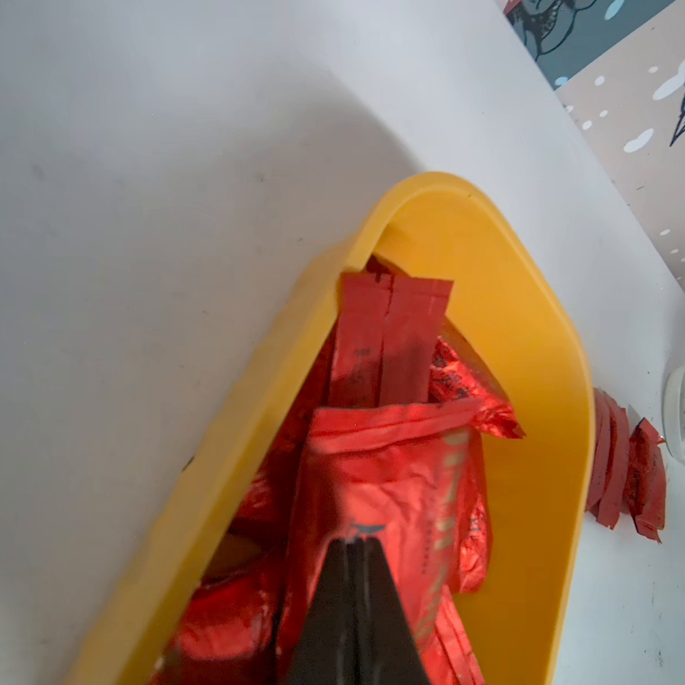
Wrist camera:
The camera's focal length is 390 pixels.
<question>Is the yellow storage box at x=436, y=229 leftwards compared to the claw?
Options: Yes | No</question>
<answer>No</answer>
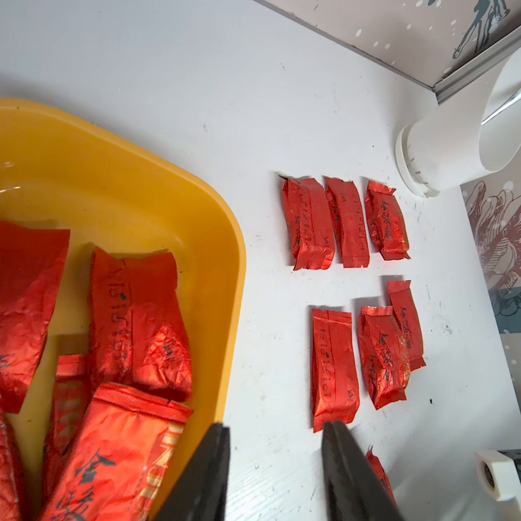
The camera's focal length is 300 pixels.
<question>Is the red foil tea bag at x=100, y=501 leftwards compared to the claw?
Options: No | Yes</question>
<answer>Yes</answer>
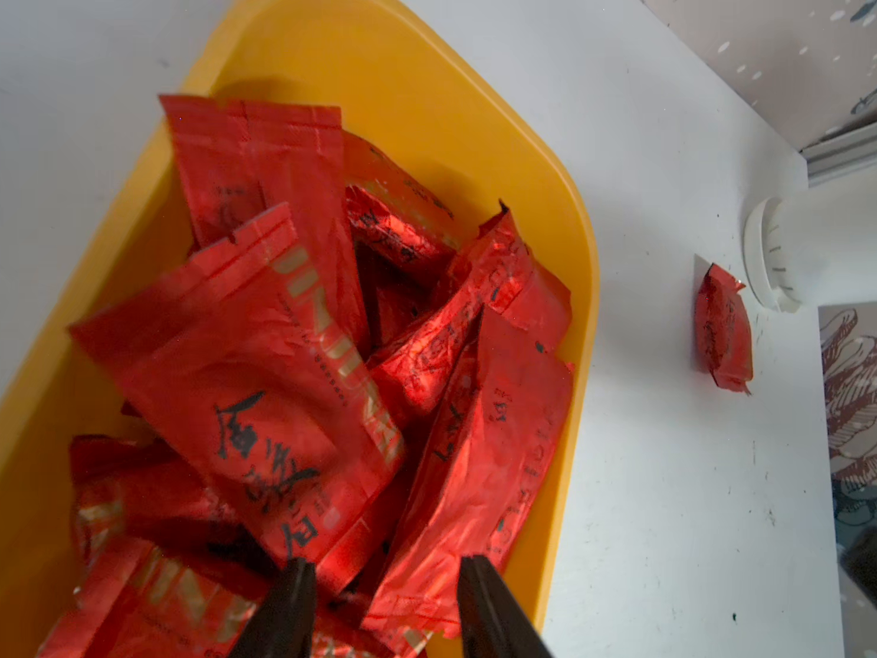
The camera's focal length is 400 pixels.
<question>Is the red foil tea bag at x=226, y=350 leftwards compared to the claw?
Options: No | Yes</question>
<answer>Yes</answer>
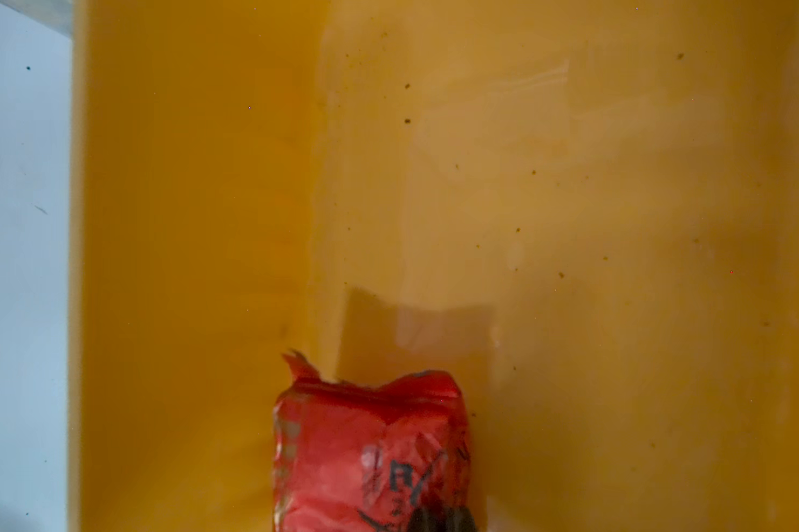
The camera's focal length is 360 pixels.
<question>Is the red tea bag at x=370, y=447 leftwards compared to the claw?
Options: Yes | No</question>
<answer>Yes</answer>
